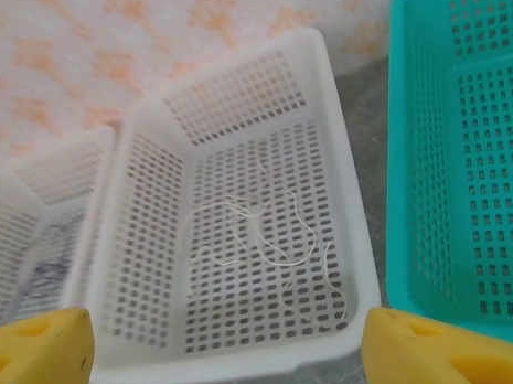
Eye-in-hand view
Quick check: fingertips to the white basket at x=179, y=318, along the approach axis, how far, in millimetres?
270

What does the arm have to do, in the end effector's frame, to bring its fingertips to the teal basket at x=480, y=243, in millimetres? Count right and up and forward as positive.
[212, -142, 224]

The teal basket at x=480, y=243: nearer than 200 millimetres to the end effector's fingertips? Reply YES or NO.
NO

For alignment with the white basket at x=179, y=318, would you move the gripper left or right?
left

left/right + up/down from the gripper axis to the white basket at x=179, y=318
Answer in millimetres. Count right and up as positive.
[-50, -273]

